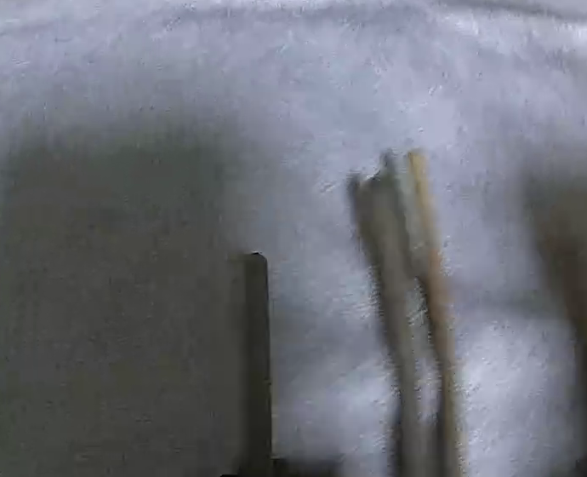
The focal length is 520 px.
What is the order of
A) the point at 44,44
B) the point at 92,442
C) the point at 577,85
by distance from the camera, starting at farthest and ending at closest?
the point at 577,85 > the point at 44,44 > the point at 92,442

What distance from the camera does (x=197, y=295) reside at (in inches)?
5.46

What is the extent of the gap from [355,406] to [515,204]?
0.093 meters

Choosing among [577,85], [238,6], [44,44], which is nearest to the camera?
[44,44]

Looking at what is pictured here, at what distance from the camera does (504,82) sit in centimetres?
19.7

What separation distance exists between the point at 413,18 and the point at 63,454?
7.89 inches

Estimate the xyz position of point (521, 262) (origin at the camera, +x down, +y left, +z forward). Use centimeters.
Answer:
(0.5, -7.6, 16.4)

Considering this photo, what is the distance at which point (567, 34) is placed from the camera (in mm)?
226

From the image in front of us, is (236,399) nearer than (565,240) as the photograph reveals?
Yes

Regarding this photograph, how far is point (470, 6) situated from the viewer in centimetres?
21.3

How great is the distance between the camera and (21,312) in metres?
0.127

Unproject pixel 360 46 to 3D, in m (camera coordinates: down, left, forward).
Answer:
(-0.073, -0.025, 0.187)

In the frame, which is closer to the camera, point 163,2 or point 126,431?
point 126,431

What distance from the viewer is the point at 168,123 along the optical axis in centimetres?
15.8

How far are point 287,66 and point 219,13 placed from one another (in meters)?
0.035

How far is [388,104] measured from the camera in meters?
0.178

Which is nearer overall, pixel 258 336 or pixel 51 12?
pixel 258 336

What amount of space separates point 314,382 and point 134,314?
0.051 meters

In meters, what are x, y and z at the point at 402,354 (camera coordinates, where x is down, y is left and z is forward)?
(0.032, -0.031, 0.143)

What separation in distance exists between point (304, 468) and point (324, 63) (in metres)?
0.133

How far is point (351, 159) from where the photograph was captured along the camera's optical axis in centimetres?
16.5

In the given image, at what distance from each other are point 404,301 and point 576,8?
21.7cm

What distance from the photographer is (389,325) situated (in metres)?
0.145
